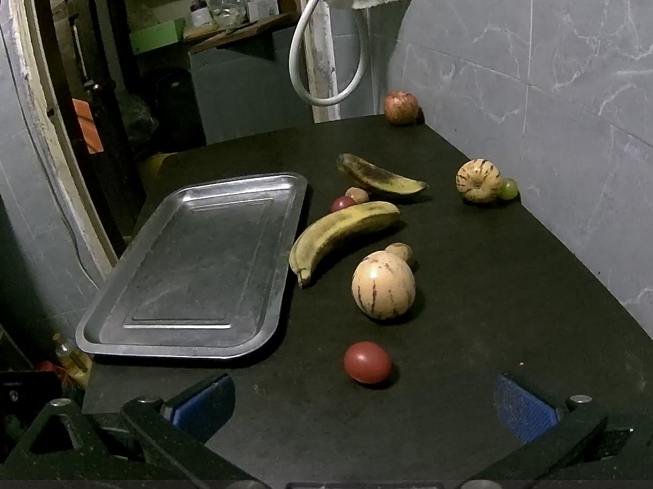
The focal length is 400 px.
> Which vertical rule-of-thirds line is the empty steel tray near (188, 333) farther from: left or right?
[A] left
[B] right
B
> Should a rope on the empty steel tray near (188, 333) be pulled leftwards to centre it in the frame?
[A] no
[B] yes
A
